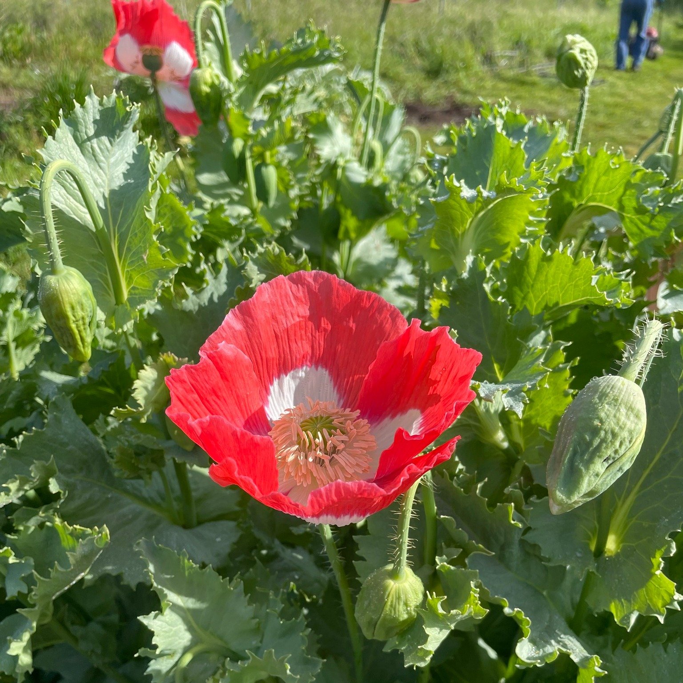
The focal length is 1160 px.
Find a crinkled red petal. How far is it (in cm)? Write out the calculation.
Position in the image: (311, 331)
Edge pixels: (218, 328), (403, 331)
Apparent size = sqrt((403 - 218)**2 + (331 - 328)**2) = 185 px
True size ~ 6.4 cm
Depth = focal length * true size / apparent size = 1160 * 6.4 / 185 = 40.1 cm
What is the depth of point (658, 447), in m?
0.417
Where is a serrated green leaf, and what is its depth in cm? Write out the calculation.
Position in the image: (114, 201)
Edge pixels: (88, 96), (129, 318)
Apparent size = sqrt((129 - 88)**2 + (318 - 96)**2) = 226 px
True size ~ 9.0 cm
Depth = focal length * true size / apparent size = 1160 * 9.0 / 226 = 46.2 cm
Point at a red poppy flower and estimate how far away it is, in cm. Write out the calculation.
Position in the image: (322, 399)
Edge pixels: (172, 397), (472, 397)
Apparent size = 472 - 172 = 300 px
True size ~ 10.2 cm
Depth = focal length * true size / apparent size = 1160 * 10.2 / 300 = 39.4 cm
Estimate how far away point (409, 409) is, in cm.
39.2
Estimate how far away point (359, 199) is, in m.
0.606
